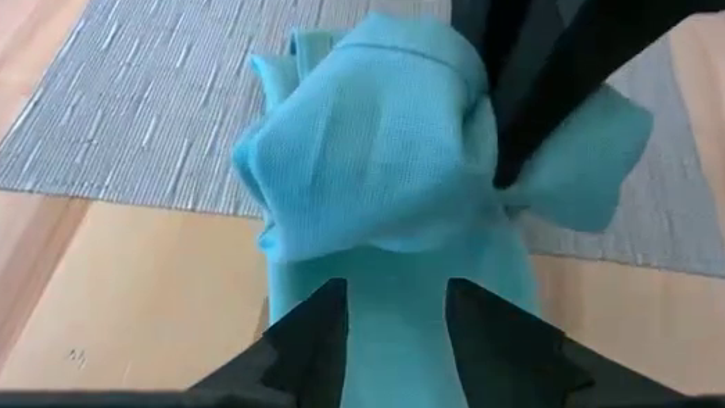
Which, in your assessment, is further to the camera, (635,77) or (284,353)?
(635,77)

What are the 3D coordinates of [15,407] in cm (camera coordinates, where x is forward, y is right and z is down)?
(3.4, -2.7, 1.6)

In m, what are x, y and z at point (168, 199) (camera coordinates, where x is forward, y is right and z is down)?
(0.217, -0.095, -0.002)

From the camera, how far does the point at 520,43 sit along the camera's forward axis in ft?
0.389

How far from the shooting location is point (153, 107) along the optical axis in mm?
242

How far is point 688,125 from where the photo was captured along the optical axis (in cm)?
27.1

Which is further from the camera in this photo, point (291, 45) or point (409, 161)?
point (291, 45)

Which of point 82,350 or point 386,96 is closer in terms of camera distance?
point 386,96

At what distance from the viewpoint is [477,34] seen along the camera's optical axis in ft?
0.410

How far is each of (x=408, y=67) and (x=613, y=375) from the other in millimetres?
81

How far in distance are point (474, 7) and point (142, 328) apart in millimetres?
175

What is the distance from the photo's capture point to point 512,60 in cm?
12.1

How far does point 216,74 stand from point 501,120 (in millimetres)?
189

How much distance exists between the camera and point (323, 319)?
0.080m

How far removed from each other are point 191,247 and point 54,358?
0.070m

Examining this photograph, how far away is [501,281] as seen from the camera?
8.01 inches

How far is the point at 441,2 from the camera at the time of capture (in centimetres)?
30.2

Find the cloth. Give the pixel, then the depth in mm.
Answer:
[394, 368], 181 mm
